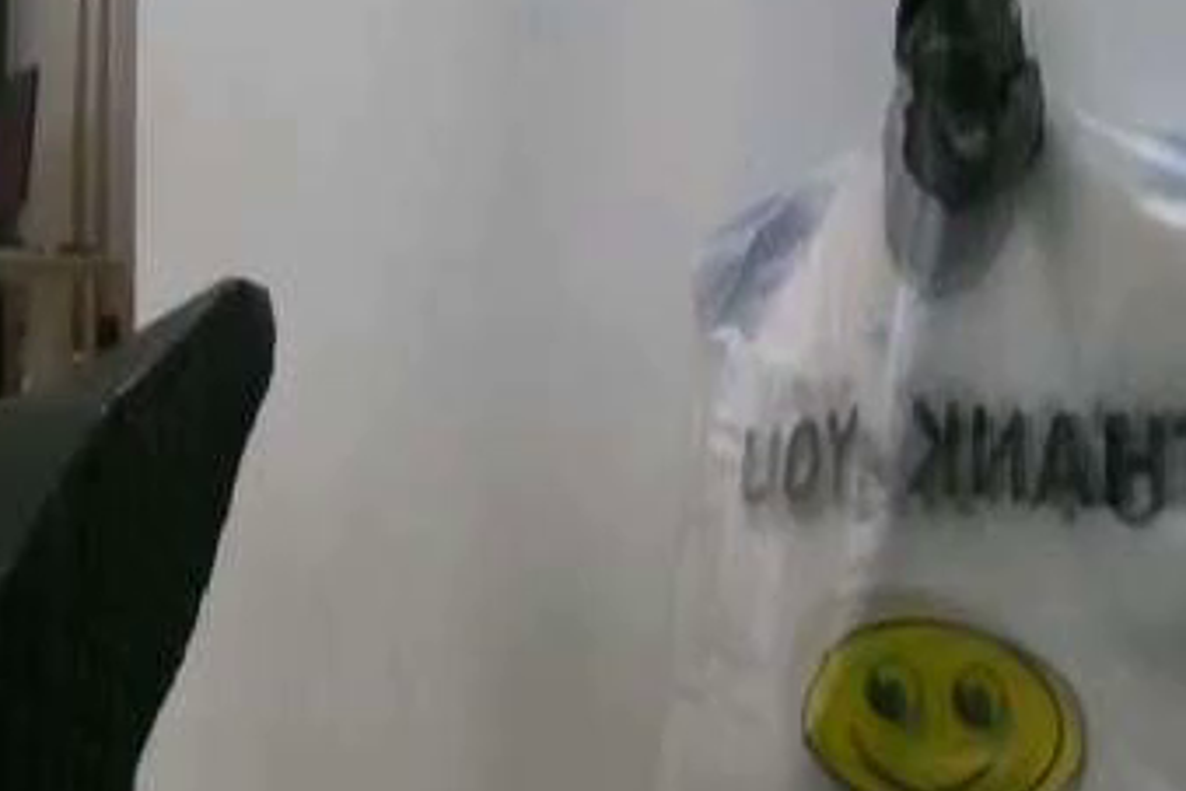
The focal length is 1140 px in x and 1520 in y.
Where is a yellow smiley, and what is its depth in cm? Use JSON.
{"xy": [949, 726], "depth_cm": 46.2}
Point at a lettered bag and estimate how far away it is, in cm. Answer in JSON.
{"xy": [1026, 733], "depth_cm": 46.1}
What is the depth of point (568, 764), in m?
0.68
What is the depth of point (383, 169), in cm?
80.1
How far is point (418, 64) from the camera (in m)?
0.78
